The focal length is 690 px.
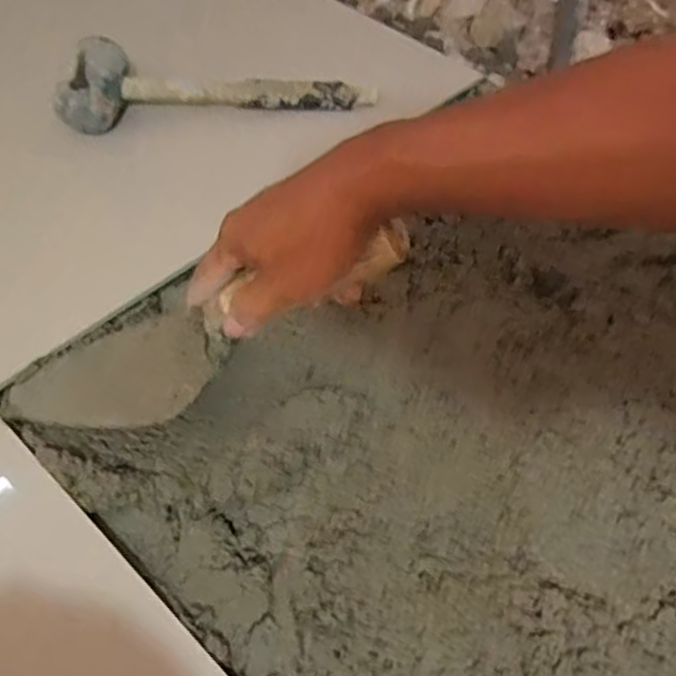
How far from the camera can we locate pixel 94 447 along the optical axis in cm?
46.8

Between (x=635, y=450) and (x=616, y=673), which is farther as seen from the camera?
(x=635, y=450)

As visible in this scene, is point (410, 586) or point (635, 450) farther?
point (635, 450)

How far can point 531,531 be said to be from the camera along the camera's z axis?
0.441 meters

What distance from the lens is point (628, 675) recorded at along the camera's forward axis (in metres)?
0.395

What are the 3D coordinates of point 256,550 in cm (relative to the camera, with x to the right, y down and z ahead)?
(-5.3, 13.7, 44.5)

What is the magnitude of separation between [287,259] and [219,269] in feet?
0.198

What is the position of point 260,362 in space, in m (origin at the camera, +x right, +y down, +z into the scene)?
(-0.058, 0.018, 0.515)

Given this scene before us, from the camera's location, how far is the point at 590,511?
0.450 meters

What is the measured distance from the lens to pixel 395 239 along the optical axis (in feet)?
1.200

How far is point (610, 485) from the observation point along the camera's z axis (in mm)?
459

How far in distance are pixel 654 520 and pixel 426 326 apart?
208mm

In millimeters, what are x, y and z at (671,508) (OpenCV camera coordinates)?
(217, 111, 447)

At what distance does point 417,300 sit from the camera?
55.5 cm

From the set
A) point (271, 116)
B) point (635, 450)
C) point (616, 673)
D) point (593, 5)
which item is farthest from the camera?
point (593, 5)

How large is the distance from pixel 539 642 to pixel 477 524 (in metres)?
0.077

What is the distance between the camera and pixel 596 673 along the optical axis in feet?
1.293

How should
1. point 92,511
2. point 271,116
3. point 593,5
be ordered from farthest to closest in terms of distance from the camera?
1. point 593,5
2. point 271,116
3. point 92,511

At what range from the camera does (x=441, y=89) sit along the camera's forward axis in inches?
30.81

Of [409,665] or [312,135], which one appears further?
[312,135]

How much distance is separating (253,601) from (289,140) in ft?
1.511

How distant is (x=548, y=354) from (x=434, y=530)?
0.551 feet

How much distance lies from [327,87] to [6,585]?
0.527 meters
